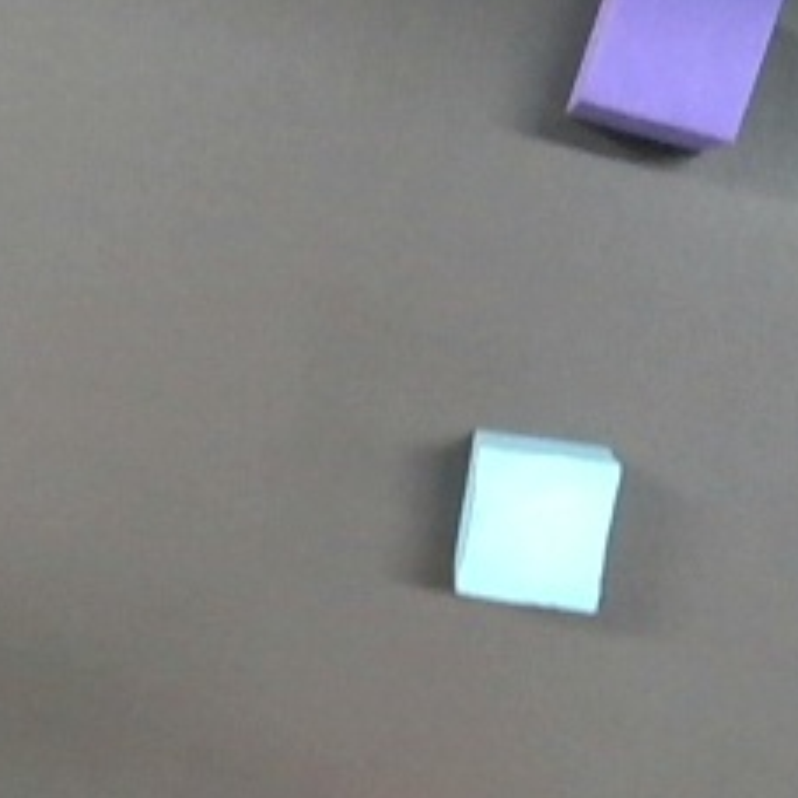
[INFO] the blue block at (533,519) grasp width (metres): 0.063
[INFO] pixel of the purple block: (673,47)
